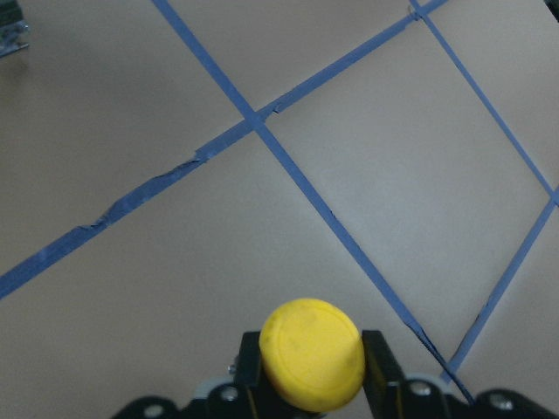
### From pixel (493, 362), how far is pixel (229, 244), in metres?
0.241m

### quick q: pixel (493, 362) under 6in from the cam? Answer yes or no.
no

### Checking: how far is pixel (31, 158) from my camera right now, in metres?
0.223m

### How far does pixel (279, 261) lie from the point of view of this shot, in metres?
0.271m

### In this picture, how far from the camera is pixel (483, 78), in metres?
0.415m

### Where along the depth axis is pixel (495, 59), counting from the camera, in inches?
17.1in

